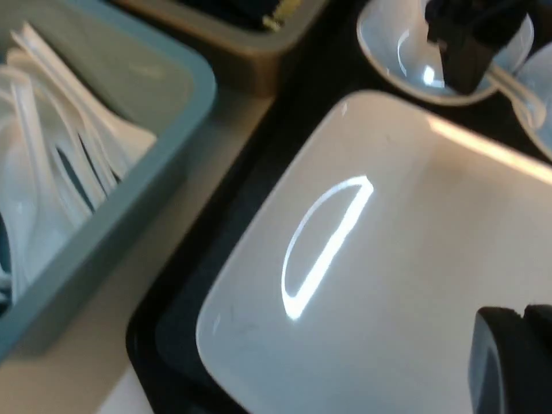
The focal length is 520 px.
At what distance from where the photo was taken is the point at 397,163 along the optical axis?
373mm

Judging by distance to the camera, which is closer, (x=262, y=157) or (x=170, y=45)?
(x=170, y=45)

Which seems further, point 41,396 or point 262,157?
point 262,157

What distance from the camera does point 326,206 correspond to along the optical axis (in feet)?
1.187

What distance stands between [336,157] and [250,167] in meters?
0.064

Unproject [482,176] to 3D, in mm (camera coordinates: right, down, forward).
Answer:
(147, -22, 363)

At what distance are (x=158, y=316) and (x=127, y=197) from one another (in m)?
0.092

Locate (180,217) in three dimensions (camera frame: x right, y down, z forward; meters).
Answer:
(-0.068, 0.007, 0.376)

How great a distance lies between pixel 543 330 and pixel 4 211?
36.1 centimetres

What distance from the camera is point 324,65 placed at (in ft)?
1.399

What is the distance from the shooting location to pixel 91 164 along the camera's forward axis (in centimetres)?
38.5

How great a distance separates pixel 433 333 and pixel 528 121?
0.170 meters

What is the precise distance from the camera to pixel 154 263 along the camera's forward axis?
0.360 metres

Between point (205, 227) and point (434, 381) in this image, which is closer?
point (434, 381)

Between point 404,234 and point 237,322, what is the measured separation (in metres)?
0.125

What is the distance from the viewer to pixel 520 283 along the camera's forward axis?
1.067 feet

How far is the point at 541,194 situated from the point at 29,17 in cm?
38.7

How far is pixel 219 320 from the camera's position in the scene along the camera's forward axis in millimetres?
324

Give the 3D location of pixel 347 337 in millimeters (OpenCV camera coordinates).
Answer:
(44, 81, 320)

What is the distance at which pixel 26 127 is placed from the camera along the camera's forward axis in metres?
0.378

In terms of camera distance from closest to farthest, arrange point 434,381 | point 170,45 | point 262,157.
point 434,381, point 170,45, point 262,157

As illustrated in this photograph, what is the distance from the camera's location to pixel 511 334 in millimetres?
98

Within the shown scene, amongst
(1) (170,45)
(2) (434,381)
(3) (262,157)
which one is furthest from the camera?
(3) (262,157)
